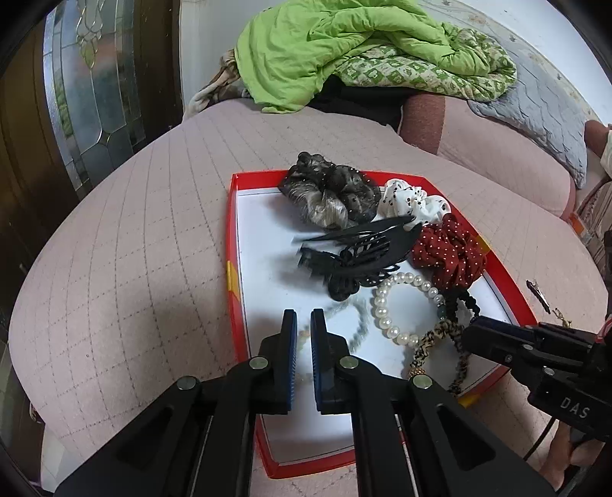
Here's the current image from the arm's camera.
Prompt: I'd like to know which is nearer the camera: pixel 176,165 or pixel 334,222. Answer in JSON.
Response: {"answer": "pixel 334,222"}

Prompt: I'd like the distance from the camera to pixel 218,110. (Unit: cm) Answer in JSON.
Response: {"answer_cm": 48.4}

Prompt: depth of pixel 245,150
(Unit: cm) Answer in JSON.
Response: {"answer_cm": 34.7}

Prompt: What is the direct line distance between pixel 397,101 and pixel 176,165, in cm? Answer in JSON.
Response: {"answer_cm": 56.4}

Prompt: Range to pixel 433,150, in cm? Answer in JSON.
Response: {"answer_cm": 51.0}

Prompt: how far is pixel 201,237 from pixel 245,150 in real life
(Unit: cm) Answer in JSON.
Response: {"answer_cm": 20.7}

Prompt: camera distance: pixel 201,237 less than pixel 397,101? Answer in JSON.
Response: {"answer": true}

